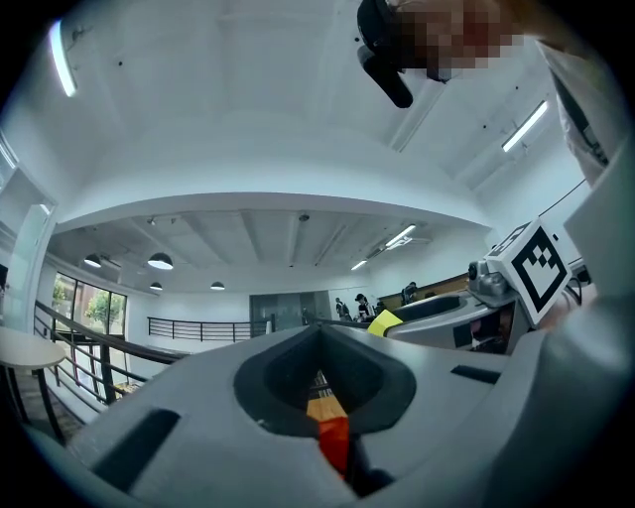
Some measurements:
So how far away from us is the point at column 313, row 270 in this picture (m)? I'd estimate 6.975 metres.
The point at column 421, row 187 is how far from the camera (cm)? About 181.1 centimetres.
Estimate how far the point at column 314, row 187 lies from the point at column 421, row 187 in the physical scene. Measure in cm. Straight line: 166.8 centimetres.
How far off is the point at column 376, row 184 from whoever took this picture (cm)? I'd say 153.1 centimetres.
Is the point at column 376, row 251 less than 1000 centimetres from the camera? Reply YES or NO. YES
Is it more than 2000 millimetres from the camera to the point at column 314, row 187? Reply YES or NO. NO
